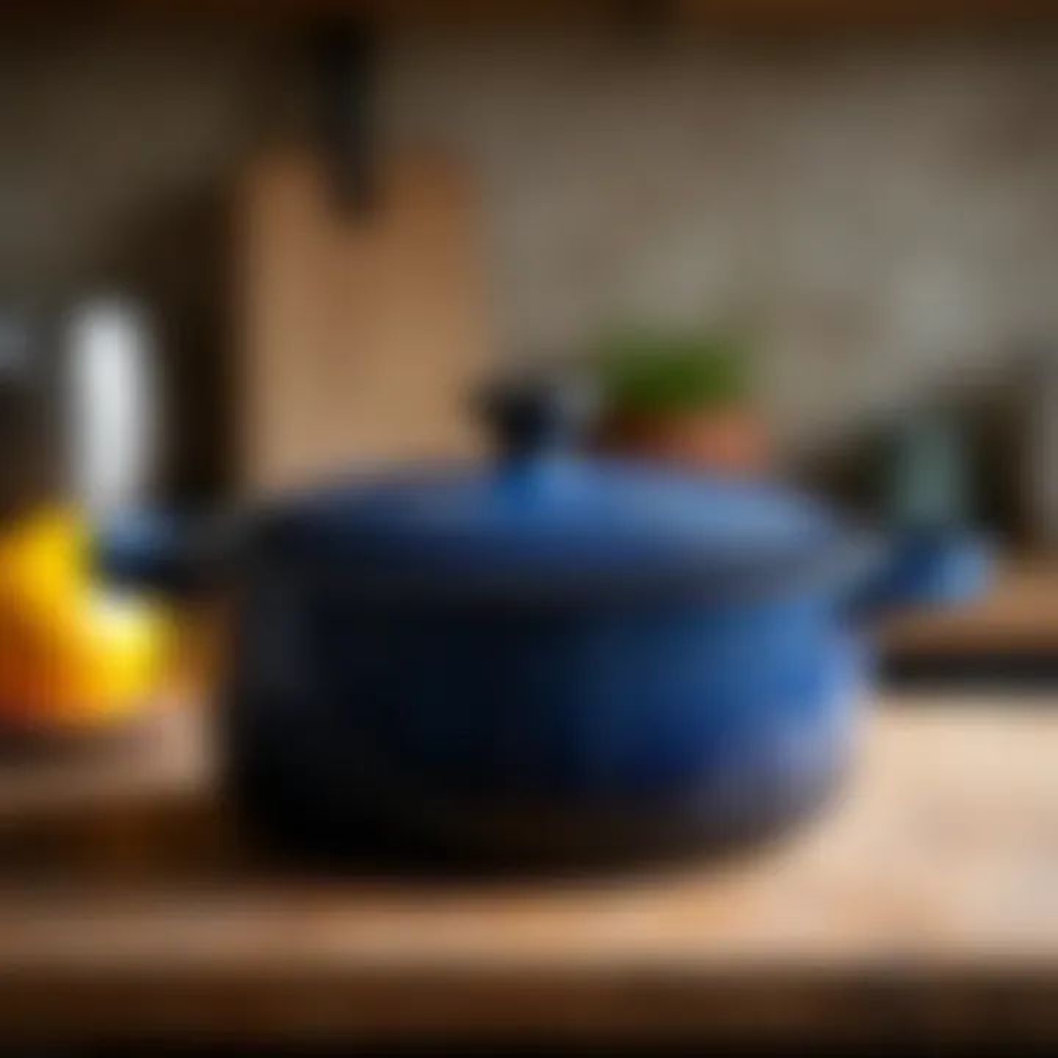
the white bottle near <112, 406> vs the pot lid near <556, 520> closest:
the pot lid
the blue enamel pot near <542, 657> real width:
0.3 meters
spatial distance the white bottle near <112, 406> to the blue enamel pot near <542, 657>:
0.9 meters
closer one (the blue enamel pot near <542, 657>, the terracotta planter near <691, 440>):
the blue enamel pot
